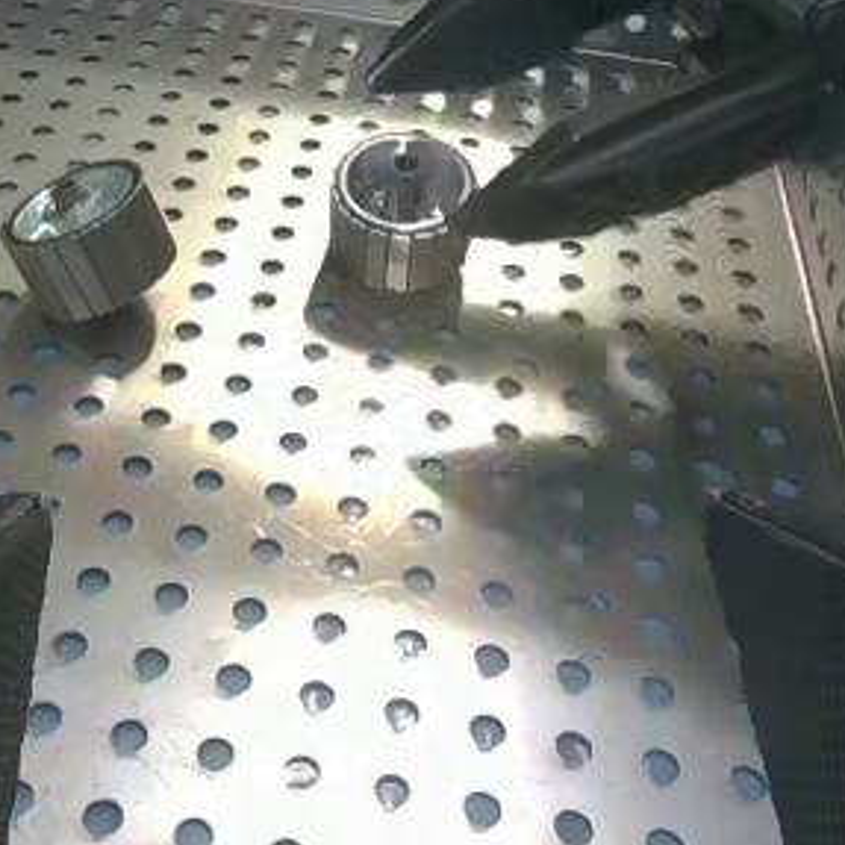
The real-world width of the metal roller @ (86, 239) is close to thirty-three millimetres.
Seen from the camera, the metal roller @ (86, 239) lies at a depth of two hundred forty-seven millimetres.
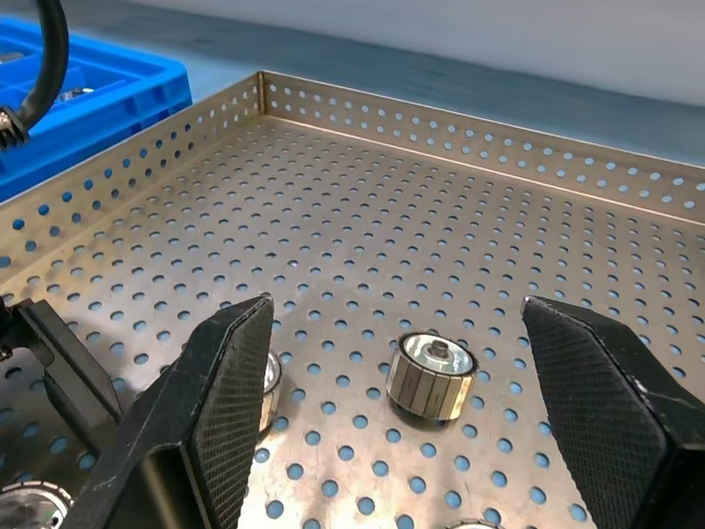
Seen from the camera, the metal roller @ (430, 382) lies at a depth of one hundred eighty-one millimetres.
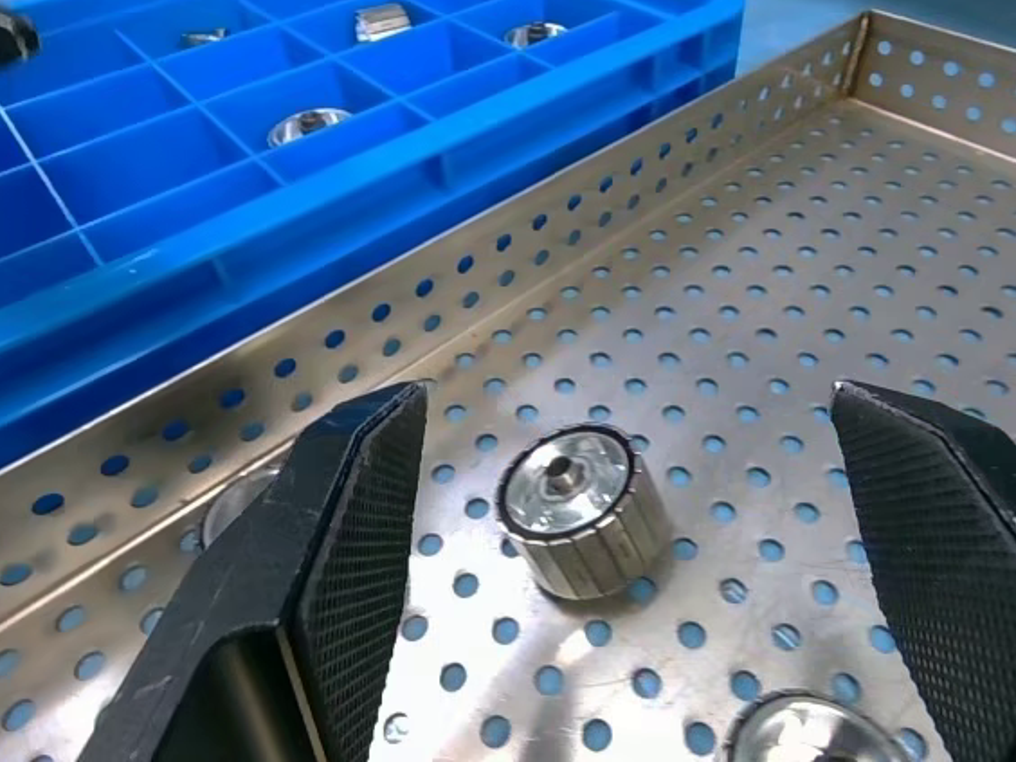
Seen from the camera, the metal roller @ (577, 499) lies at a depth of one hundred fifty-six millimetres.
